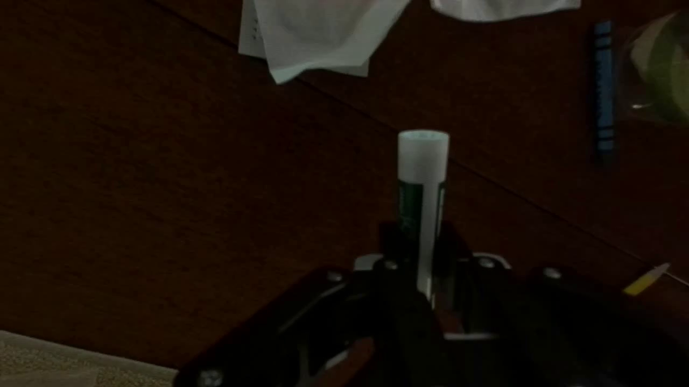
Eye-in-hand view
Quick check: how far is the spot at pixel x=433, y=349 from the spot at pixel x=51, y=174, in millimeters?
190 mm.
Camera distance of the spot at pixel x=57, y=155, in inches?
7.2 in.
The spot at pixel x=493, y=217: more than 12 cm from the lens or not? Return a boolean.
True
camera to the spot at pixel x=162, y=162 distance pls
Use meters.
0.192 m.
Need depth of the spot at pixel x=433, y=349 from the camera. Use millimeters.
83 mm.
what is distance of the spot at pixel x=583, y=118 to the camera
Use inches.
9.3 in.
